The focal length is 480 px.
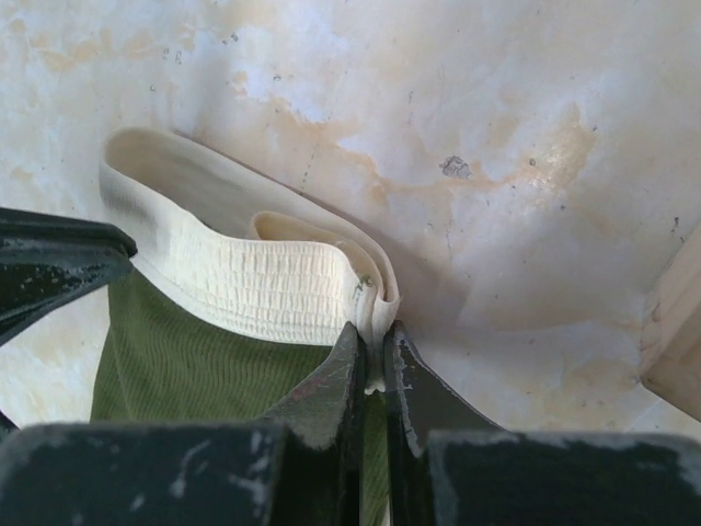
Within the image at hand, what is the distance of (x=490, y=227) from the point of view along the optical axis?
0.418 feet

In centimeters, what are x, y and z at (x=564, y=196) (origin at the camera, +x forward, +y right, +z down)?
(11.5, 5.4, -1.7)

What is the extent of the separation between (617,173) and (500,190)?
29 millimetres

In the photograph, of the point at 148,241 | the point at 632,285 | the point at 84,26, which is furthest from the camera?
the point at 84,26

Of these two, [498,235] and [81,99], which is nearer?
[498,235]

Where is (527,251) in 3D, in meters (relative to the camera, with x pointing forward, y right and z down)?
(0.123, 0.048, -0.003)

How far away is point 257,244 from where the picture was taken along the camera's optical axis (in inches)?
5.80

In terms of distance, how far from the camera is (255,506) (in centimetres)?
3.1

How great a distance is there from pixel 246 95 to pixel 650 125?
123 millimetres

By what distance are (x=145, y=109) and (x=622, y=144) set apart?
6.77 inches

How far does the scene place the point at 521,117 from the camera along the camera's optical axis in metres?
0.117

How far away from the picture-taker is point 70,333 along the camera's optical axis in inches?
10.45

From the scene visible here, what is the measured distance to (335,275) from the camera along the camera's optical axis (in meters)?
0.144

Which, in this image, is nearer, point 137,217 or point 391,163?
point 391,163

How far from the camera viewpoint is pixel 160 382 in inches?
8.00

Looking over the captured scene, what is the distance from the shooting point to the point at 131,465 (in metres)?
0.033

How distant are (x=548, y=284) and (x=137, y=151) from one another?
14.7cm

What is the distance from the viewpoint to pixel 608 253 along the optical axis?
0.112 m

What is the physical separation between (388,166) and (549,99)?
0.158 ft

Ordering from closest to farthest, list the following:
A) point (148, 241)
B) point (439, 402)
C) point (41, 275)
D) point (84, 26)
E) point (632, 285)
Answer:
point (439, 402), point (632, 285), point (41, 275), point (148, 241), point (84, 26)

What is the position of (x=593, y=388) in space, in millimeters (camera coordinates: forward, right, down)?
(121, 65, 34)

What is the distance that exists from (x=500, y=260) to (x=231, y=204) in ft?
0.304

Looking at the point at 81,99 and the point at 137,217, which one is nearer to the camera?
the point at 137,217
